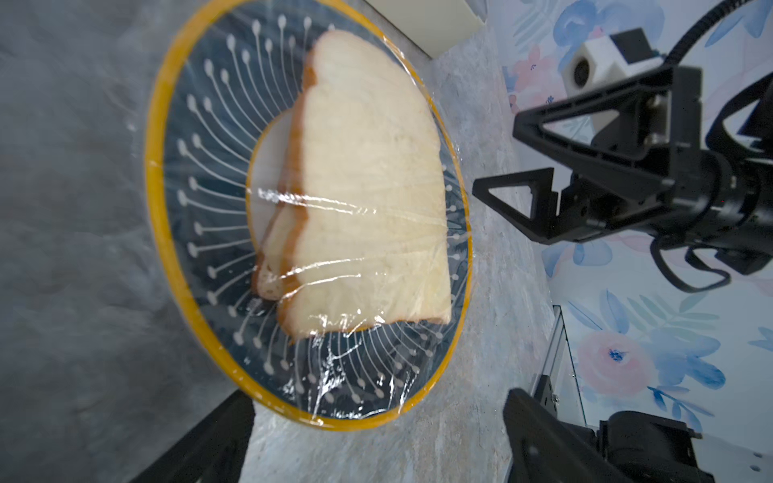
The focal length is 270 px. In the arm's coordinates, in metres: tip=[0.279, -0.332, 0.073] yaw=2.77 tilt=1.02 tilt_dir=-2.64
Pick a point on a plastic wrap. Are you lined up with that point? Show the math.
Plastic wrap: pixel (342, 378)
Where the gripper would land if it went straight down: (325, 383)
Offset right in the image ≈ 0.009 m
Offset up in the image ≈ 0.000 m
Image right, in the arm's axes = (cos(yaw), sin(yaw)) = (cos(2.77), sin(2.77)) = (-0.932, 0.363)
Image up, in the arm's axes = (-sin(yaw), cos(yaw)) = (-0.363, -0.932)
Move = offset right * image right + offset up * image up = 0.009 * (-0.932, 0.363) + 0.000 * (-0.363, -0.932) = (-0.008, 0.003) m
Target = tip + move = (0.279, -0.332) + (-0.008, 0.003) = (0.271, -0.329) m
Length of the move = sqrt((-0.008)^2 + 0.003^2) = 0.009 m
Lined up (within 0.02 m)? 0.009 < 0.02, so yes
